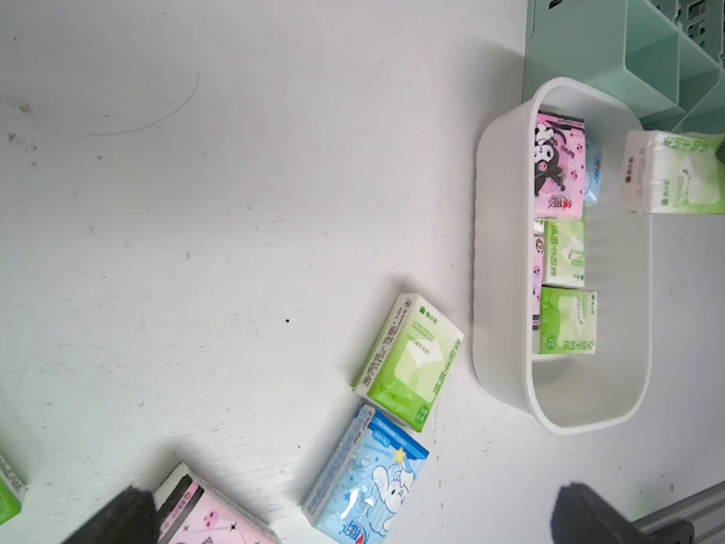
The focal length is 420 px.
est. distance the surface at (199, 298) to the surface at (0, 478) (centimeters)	11
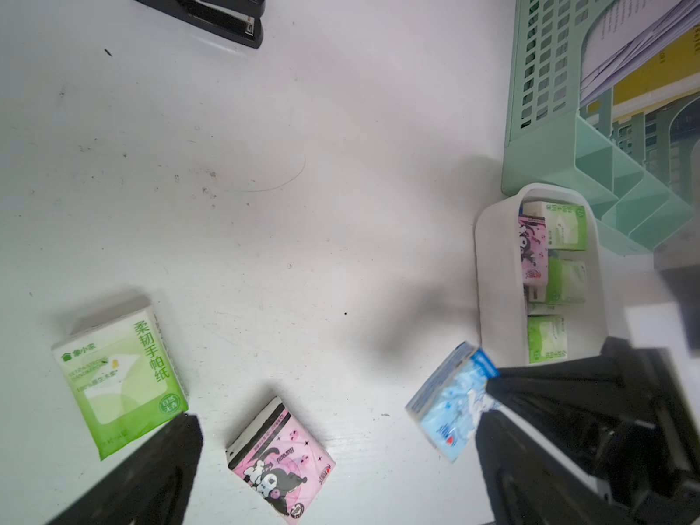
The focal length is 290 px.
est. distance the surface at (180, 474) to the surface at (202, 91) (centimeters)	27
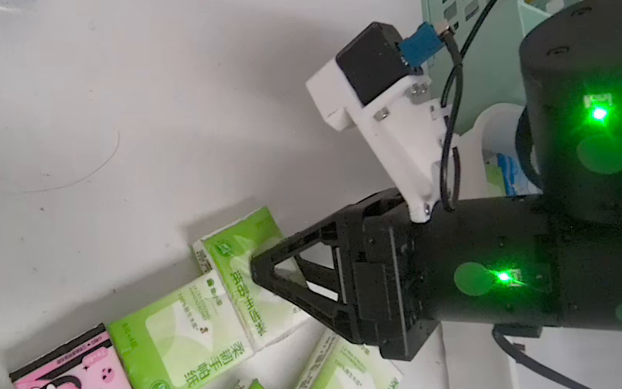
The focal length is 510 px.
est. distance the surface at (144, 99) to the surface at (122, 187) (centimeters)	6
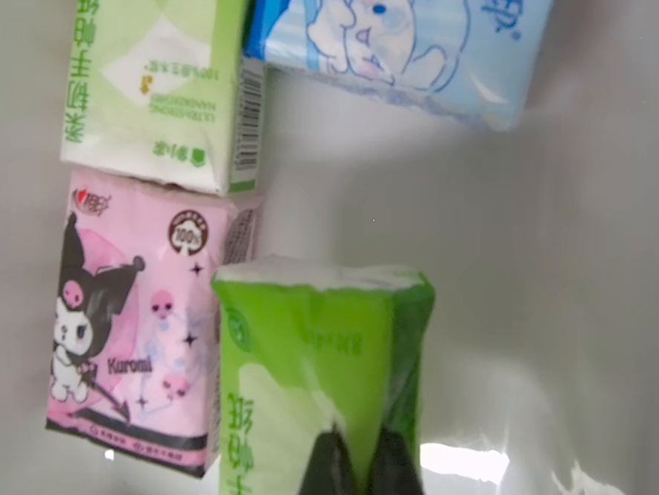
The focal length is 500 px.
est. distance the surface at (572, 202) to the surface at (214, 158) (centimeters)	10
